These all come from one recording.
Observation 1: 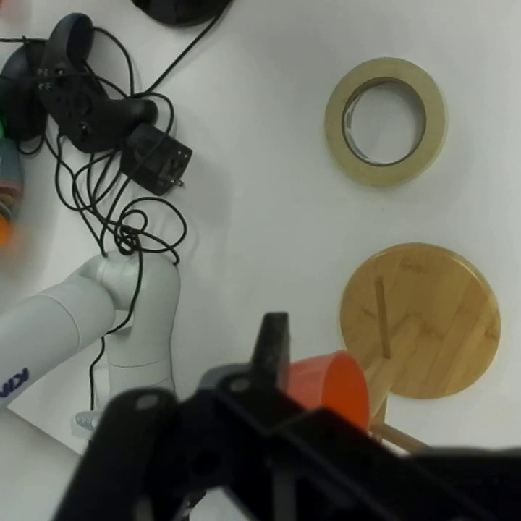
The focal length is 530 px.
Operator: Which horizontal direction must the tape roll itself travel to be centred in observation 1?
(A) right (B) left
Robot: B
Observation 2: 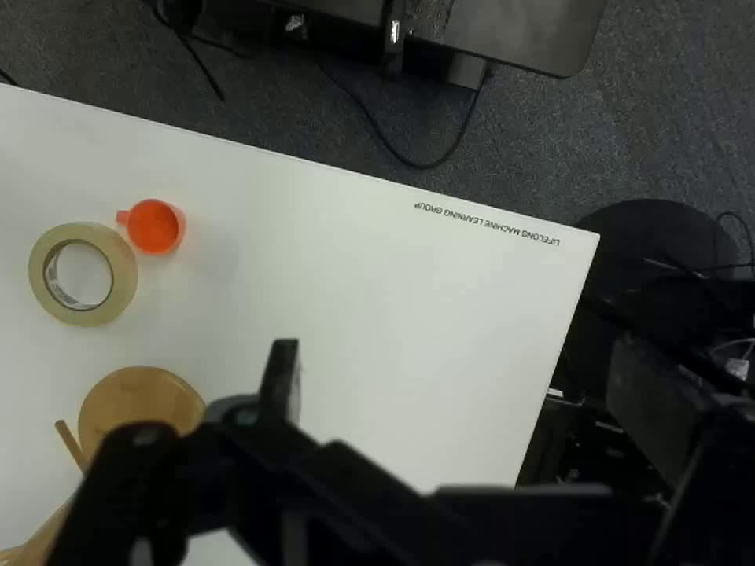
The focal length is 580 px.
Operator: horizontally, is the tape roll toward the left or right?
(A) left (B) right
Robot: A
